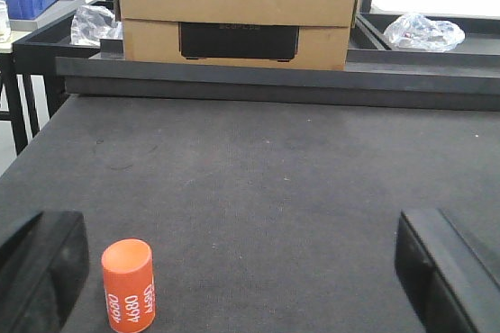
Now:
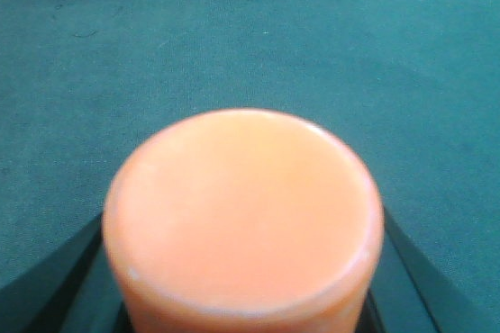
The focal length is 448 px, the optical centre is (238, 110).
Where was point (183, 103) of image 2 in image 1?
[203, 237]
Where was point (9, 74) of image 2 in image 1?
[45, 197]
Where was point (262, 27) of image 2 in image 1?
[283, 174]
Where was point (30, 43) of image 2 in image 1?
[68, 171]
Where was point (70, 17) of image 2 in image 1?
[109, 151]
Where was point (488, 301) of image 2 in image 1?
out of view
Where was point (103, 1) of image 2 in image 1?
[140, 140]
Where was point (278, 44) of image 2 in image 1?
[298, 191]
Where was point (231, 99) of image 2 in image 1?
[251, 238]
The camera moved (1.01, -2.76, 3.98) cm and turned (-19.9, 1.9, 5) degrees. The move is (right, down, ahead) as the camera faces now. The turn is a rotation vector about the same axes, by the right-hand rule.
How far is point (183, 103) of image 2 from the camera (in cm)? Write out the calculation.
Match in image 1: (203, 237)
Lens distortion: small
Corrected for the turn = (203, 237) rotated by (19.9, -1.9, -5) degrees = (194, 82)
Disparity in y = 82 − 103 = -21 px
Pixels from centre = 82 − 110 = -28 px
Depth = (focal length × move down − pixels from centre × move ahead) ÷ disparity = (448 × (-2.76) − (-28) × 3.98) ÷ (-21) = (-1236.48 − (-111.44)) ÷ (-21) = -1125.04 ÷ (-21) = 53.6 cm
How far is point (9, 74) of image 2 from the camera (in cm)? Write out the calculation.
Match in image 1: (45, 197)
Lens distortion: small
Corrected for the turn = (45, 197) rotated by (19.9, -1.9, -5) degrees = (31, 57)
Disparity in x = 31 − 9 = 22 px
Pixels from centre = 31 − 238 = -207 px
Depth = (focal length × move right − pixels from centre × move ahead) ÷ disparity = (448 × 1.01 − (-207) × 3.98) ÷ 22 = (452.48 − (-823.86)) ÷ 22 = 1276.34 ÷ 22 = 58.0 cm
